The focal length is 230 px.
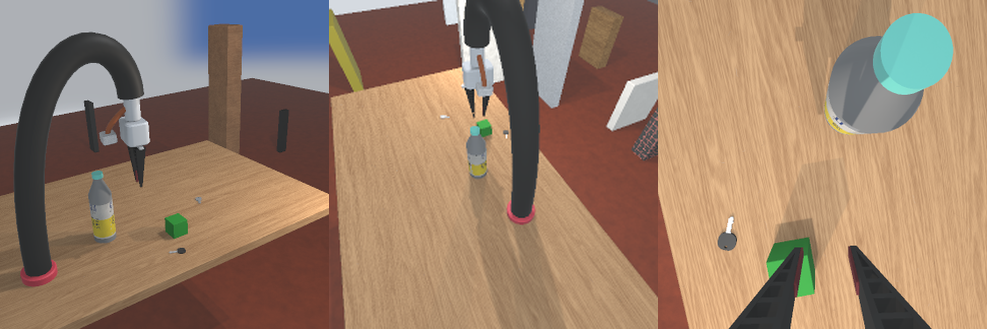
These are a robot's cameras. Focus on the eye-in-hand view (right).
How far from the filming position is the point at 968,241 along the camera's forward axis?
12.64 inches

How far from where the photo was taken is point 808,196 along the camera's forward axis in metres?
0.309

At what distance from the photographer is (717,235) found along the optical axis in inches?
12.33

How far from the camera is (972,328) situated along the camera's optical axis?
337 mm

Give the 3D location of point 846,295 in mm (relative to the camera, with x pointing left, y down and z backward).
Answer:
(-34, 180, -327)

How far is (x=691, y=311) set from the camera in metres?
0.326

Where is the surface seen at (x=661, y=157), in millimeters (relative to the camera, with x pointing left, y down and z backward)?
(204, -10, -299)

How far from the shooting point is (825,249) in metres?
0.318

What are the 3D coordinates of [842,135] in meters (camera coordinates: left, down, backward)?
(-0.027, -0.038, -0.300)

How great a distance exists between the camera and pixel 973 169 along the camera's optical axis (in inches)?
12.15

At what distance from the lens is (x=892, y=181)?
1.012 feet

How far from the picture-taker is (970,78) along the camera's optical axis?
0.963ft

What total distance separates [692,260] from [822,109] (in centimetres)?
26.4
